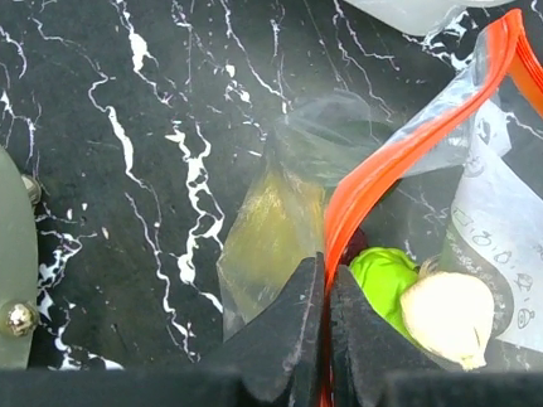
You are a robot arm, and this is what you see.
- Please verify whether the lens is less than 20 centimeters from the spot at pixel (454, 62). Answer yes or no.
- no
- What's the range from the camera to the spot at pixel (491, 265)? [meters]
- 0.374 meters
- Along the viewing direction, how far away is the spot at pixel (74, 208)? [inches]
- 16.0 inches
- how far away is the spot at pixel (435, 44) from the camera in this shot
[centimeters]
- 39.1 centimeters
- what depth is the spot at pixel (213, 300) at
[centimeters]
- 39.8 centimeters
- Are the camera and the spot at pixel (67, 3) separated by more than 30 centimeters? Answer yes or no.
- yes
